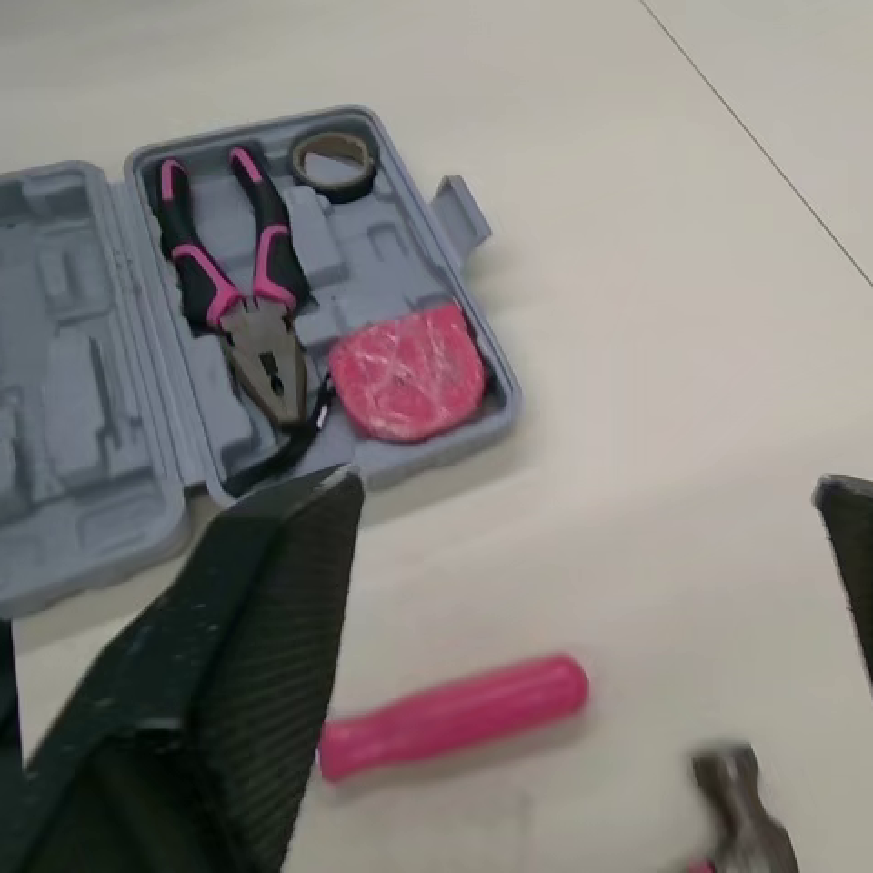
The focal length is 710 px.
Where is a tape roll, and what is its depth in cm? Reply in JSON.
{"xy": [331, 144], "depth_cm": 35.2}
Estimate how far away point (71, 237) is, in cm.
30.9
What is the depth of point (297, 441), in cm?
27.3
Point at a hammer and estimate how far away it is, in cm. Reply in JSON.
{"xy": [752, 844], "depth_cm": 21.3}
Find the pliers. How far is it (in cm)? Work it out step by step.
Pixel: (255, 326)
Opposite edges: (183, 307), (303, 272)
Size in pixels = sqrt((303 - 183)^2 + (307 - 272)^2) = 125 px
True size: about 5.0 cm
Distance = focal length * true size / size in pixels = 710 * 5.0 / 125 = 28.4 cm
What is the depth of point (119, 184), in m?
0.317
